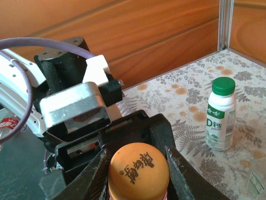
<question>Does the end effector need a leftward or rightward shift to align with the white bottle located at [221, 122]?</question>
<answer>Right</answer>
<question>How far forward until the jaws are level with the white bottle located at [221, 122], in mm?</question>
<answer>217 mm</answer>
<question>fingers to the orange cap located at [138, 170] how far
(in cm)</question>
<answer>1.7 cm</answer>
